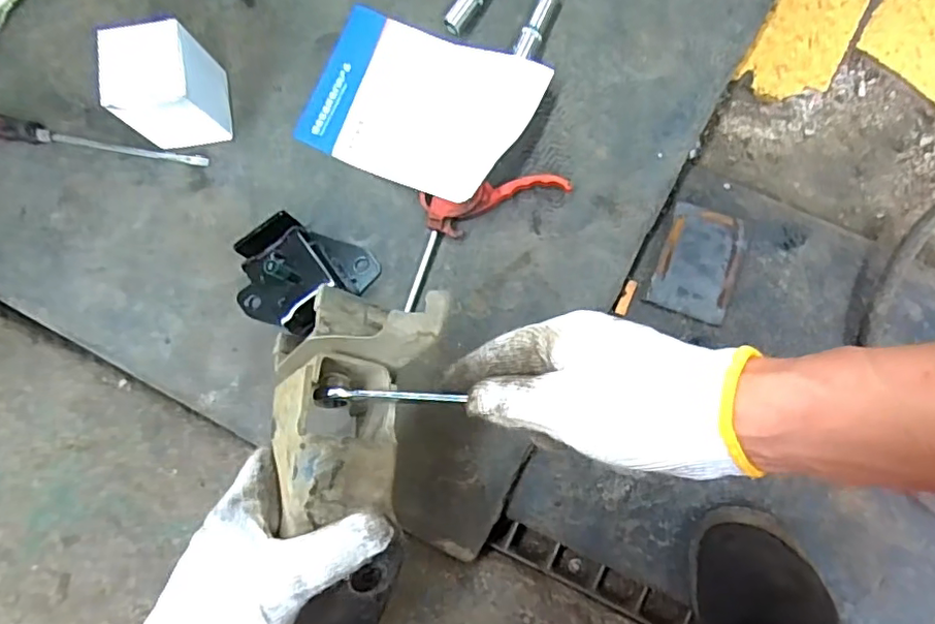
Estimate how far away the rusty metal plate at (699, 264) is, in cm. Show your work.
Opposite edges: (716, 211), (682, 315)
Physical size ≈ 9.9 cm
Size in the image = √((716 - 682)² + (315 - 211)²) = 109 px
Focal length ≈ 590 px
Depth = focal length · physical size / size in the image = 590 · 9.9 / 109 = 53.6 cm
